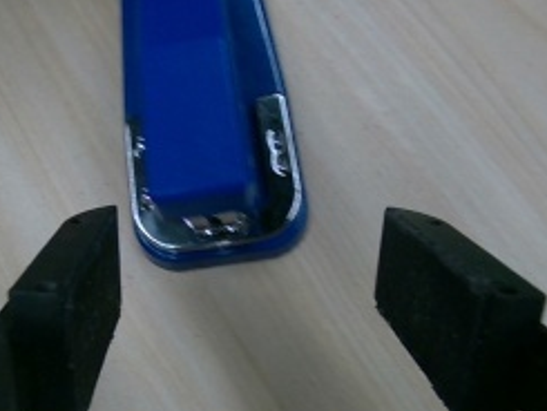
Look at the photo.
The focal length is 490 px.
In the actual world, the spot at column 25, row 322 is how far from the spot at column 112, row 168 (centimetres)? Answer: 11.0 cm
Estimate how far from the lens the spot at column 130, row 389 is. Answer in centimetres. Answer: 15.2 cm
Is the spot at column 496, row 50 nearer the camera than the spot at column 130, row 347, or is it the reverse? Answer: The spot at column 130, row 347
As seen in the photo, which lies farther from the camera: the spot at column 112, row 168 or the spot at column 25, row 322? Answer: The spot at column 112, row 168
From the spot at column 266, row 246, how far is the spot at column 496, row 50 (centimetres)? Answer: 10.6 cm
